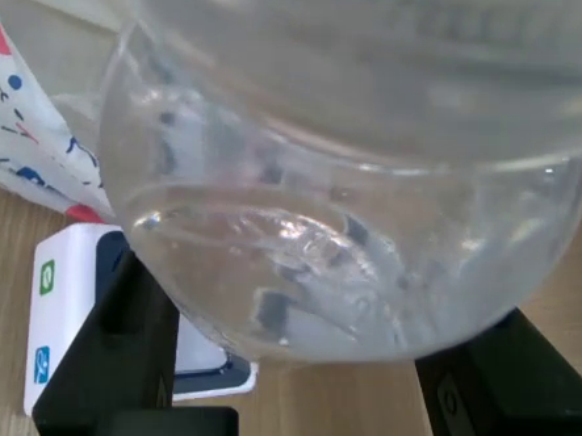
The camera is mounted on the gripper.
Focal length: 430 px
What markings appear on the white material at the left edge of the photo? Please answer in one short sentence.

It bears scattered blue and red marks, including dots and small irregular shapes.

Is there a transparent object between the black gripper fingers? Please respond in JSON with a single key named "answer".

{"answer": "yes"}

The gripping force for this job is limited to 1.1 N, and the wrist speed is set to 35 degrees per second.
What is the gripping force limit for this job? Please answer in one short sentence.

The gripping force limit is 1.1 N.

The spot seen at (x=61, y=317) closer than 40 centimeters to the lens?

yes

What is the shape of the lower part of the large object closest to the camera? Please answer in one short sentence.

Its lower part is rounded, like a bowl.

